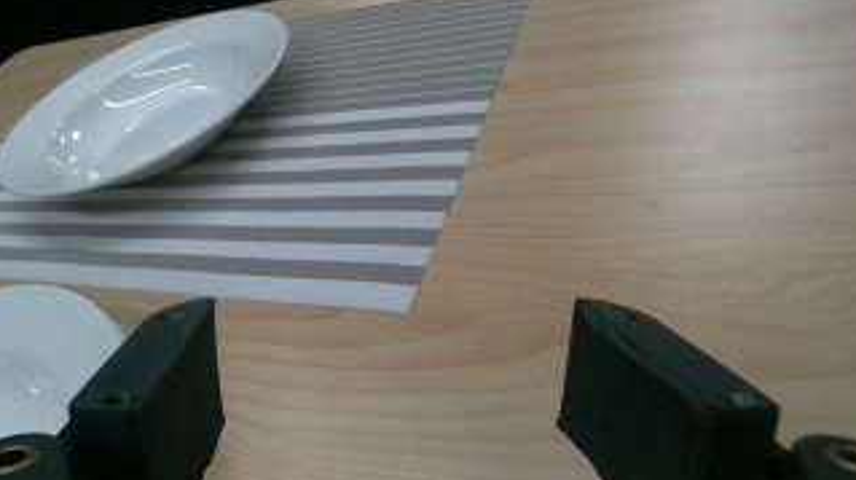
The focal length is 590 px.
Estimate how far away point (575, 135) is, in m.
0.273
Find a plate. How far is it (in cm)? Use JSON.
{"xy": [146, 105], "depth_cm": 43.7}
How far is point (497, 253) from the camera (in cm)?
24.0
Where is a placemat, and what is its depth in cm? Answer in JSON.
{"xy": [296, 215], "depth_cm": 29.9}
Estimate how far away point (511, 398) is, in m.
0.195
